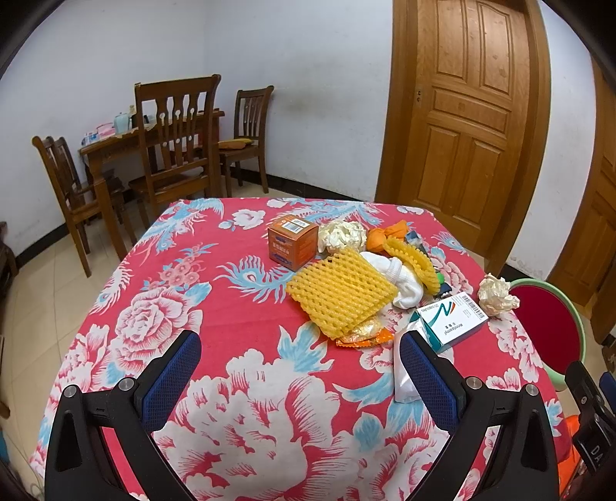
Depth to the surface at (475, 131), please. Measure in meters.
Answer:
around 1.014 meters
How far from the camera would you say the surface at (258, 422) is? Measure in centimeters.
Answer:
around 14.7 centimeters
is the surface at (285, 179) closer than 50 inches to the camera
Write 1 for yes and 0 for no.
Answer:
0
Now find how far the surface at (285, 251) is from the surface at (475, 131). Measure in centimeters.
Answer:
around 154.5 centimeters
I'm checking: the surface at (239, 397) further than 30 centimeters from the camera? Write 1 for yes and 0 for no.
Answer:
0
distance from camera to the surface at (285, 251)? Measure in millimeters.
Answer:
around 278 millimeters
